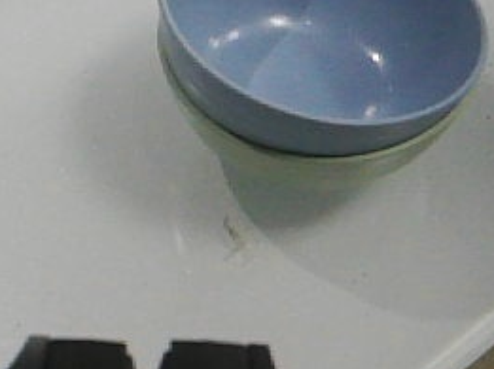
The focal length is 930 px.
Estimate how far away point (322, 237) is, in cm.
39.7
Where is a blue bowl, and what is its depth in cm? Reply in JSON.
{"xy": [322, 36], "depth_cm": 43.0}
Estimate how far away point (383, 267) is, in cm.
38.8
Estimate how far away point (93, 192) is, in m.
0.416
